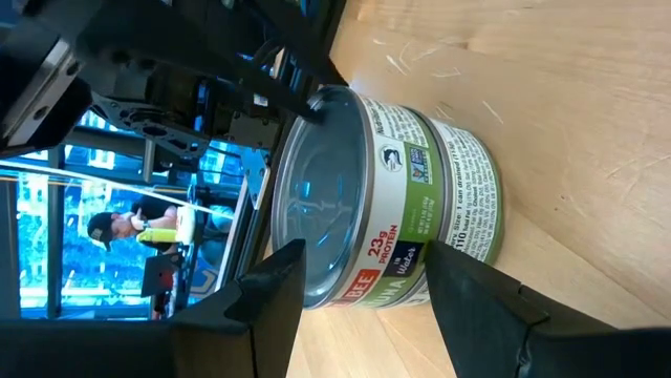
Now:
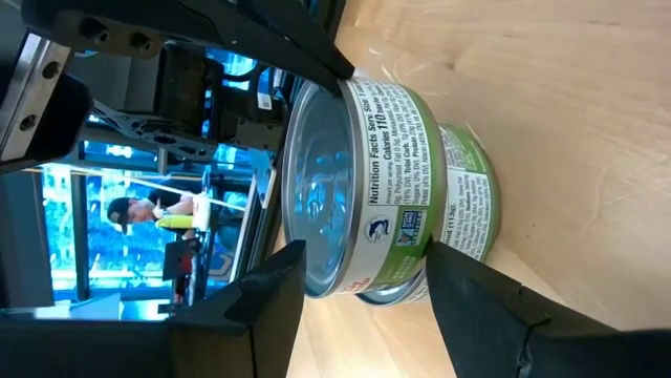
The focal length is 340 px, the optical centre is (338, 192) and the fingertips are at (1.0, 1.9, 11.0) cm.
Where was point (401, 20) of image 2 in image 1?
[407, 8]
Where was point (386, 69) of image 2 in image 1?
[391, 58]
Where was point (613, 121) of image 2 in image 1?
[653, 77]
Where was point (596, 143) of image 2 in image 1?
[633, 102]
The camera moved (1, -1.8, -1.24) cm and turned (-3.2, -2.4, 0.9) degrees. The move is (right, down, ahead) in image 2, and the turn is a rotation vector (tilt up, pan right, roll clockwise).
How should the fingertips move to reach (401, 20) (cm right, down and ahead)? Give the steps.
In image 1: (407, 8)
Lens distortion: small
Corrected for the turn = (407, 8) rotated by (3.2, 2.4, -0.9) degrees = (421, -20)
Parallax in y = -20 - 20 = -40 px
Pixels from centre = -20 - 192 = -212 px
Depth = (focal length * move down - pixels from centre * move ahead) / parallax = (340 * (-1.8) - (-212) * (-1.24)) / (-40) = (-612 - 262.88) / (-40) = -874.88 / (-40) = 21.9 cm
Right of the camera = (x - centre x) * depth / focal length = (401 - 338) * 21.9 / 340 = 4.1 cm
Down from the camera = (y - centre y) * depth / focal length = (20 - 192) * 21.9 / 340 = -11.1 cm
From the fingertips = (right, down, depth) - fingertips = (4.1, -11.1, 21.9) - (1.0, 1.9, 11.0) = (3.1, -13.0, 10.9) cm
Between the fingers? no
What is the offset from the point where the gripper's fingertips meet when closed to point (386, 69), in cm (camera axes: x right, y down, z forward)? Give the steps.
In image 1: (391, 58)
Lens distortion: small
Corrected for the turn = (391, 58) rotated by (3.2, 2.4, -0.9) degrees = (405, 33)
Parallax in y = 33 - 69 = -36 px
Pixels from centre = 33 - 192 = -159 px
Depth = (focal length * move down - pixels from centre * move ahead) / parallax = (340 * (-1.8) - (-159) * (-1.24)) / (-36) = (-612 - 197.16) / (-36) = -809.16 / (-36) = 22.5 cm
Right of the camera = (x - centre x) * depth / focal length = (386 - 338) * 22.5 / 340 = 3.2 cm
Down from the camera = (y - centre y) * depth / focal length = (69 - 192) * 22.5 / 340 = -8.1 cm
From the fingertips = (right, down, depth) - fingertips = (3.2, -8.1, 22.5) - (1.0, 1.9, 11.0) = (2.2, -10.0, 11.5) cm
Between the fingers? no
